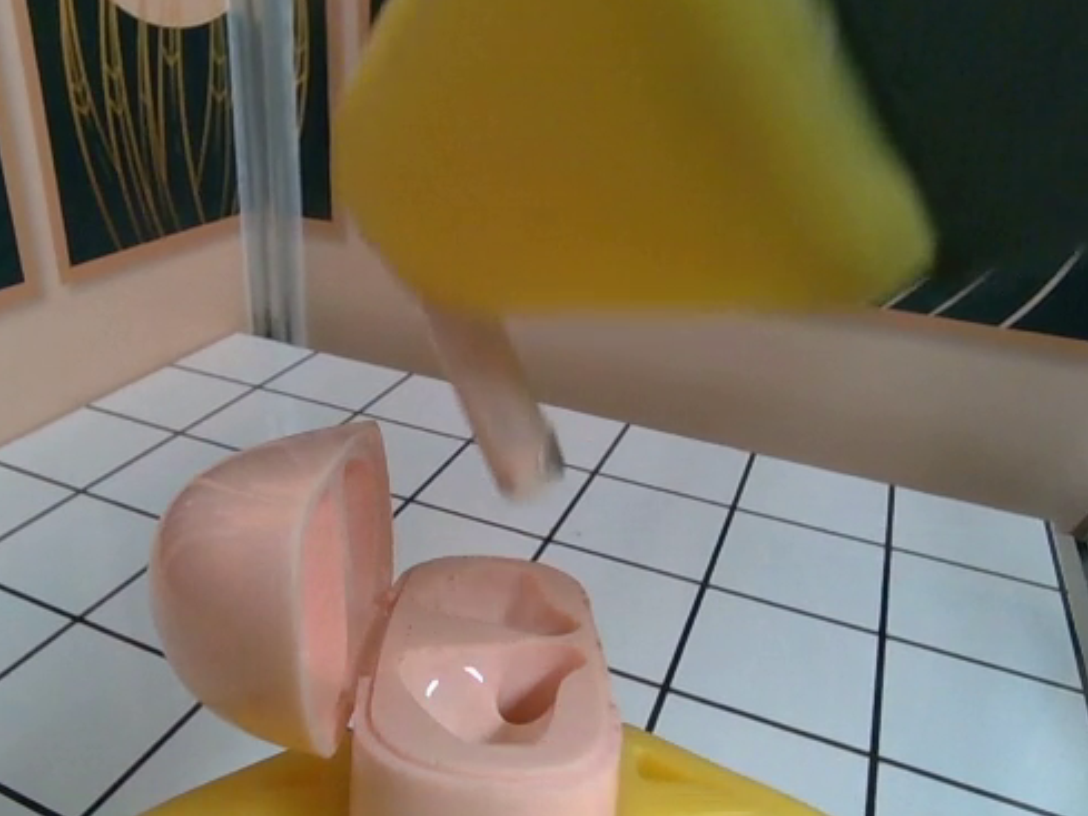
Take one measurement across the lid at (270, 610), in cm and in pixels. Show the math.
Real size: about 2.6 cm
Opposite edges: (270, 443), (270, 739)
Apparent size = 739 - 443 = 296 px
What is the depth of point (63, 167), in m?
0.642
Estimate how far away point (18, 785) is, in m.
0.381
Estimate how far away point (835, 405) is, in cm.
70.3
